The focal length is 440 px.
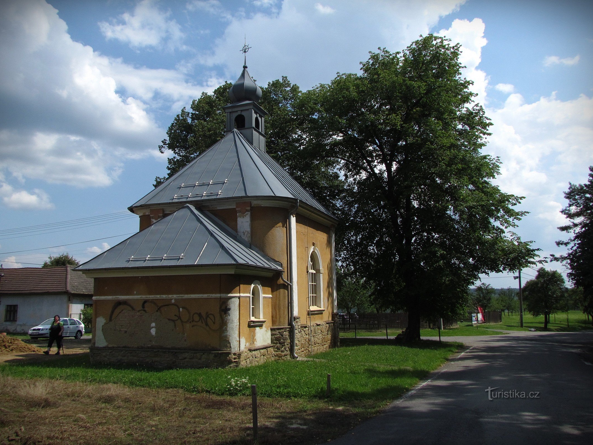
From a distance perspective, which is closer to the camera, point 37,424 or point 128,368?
point 37,424

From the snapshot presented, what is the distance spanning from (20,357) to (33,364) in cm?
286

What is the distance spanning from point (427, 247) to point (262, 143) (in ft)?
32.4

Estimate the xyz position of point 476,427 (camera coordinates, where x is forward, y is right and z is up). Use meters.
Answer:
(7.26, 2.99, -3.39)

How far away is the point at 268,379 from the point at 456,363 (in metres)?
8.62

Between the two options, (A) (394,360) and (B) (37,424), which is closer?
(B) (37,424)

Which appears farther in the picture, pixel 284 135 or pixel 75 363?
pixel 284 135

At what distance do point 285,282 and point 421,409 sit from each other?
25.0 feet

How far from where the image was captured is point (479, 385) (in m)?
11.2

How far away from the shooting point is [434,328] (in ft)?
126

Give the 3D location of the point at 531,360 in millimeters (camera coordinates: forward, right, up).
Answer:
(16633, 8893, -5220)

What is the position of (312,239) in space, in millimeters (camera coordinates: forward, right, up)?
(18781, 700, -717)

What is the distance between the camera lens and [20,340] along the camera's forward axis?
63.6 feet

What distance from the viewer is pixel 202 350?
1265 centimetres

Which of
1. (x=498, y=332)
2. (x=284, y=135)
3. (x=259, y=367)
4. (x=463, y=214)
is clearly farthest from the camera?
(x=498, y=332)

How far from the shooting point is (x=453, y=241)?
2184 centimetres

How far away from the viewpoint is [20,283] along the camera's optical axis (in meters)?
33.4

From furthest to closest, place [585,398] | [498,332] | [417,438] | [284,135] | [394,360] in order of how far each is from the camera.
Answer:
1. [498,332]
2. [284,135]
3. [394,360]
4. [585,398]
5. [417,438]

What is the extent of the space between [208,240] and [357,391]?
6490 mm

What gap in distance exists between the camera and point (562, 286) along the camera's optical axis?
47.3 m

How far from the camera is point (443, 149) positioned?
21.3 meters

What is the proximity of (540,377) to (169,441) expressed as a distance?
421 inches

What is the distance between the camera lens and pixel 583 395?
32.6 feet
